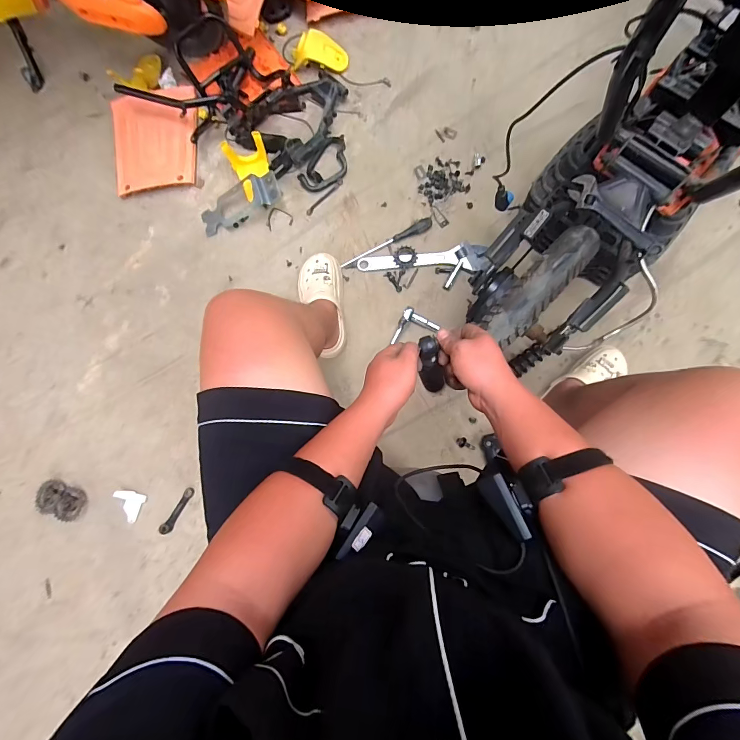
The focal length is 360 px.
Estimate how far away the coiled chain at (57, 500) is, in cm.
94.7
